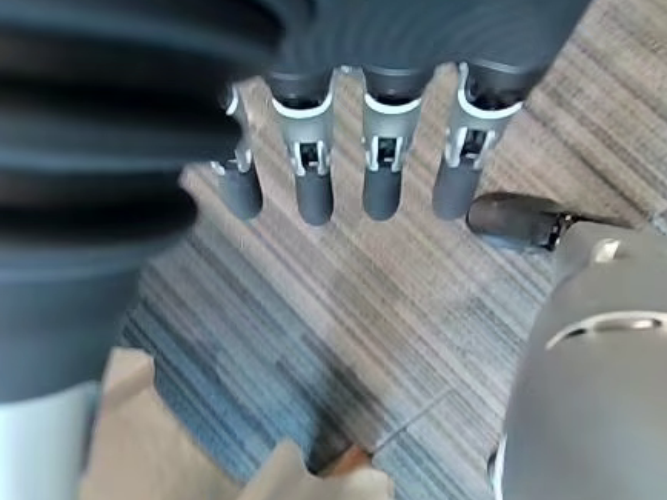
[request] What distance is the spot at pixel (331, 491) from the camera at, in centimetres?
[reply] Around 55.3 cm
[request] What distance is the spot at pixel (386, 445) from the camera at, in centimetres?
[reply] Around 70.3 cm
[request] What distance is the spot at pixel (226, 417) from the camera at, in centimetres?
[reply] Around 78.1 cm
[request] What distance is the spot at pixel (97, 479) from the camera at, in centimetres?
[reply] Around 40.5 cm
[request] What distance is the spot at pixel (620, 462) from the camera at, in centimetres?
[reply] Around 15.5 cm
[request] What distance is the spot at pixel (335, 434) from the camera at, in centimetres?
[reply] Around 72.7 cm
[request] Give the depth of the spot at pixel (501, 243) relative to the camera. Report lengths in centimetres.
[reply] Around 64.0 cm
